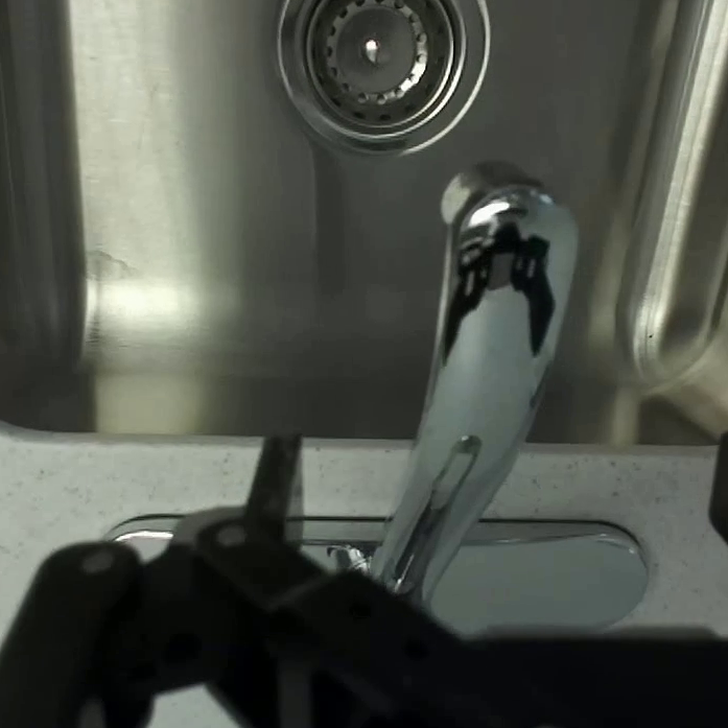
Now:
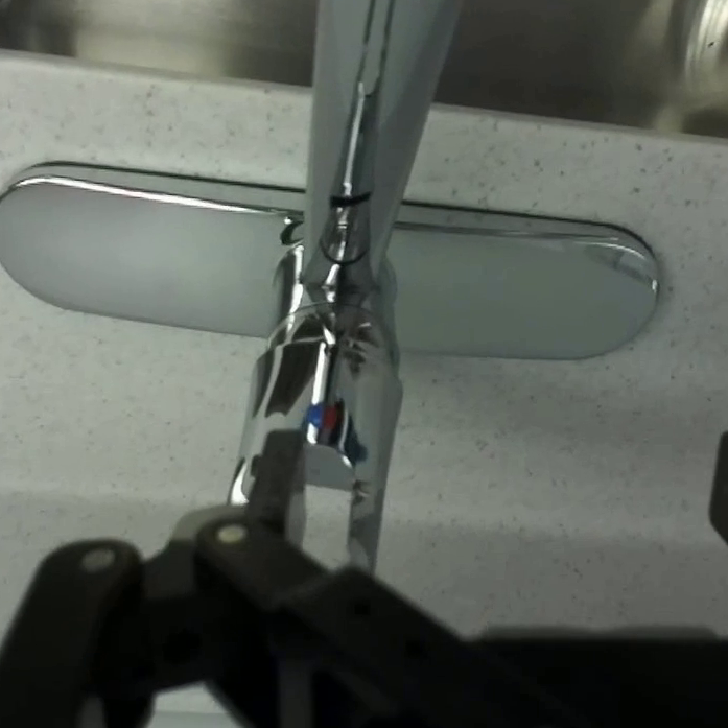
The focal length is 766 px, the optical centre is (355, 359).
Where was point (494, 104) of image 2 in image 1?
hidden
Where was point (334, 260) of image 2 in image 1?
hidden
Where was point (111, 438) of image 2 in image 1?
out of view
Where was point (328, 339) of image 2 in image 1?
hidden
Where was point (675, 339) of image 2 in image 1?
[666, 604]
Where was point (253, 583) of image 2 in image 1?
on the gripper
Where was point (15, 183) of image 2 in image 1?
[114, 536]
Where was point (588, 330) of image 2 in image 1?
[593, 607]
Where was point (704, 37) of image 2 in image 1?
[644, 335]
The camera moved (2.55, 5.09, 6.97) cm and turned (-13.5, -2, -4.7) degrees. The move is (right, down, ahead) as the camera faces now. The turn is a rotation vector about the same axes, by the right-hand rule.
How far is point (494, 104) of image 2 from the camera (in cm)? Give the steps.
In image 1: hidden, so can't triangulate
Depth ≈ 37.5 cm
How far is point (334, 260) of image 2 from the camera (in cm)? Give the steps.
In image 1: hidden, so can't triangulate
Depth ≈ 22.8 cm
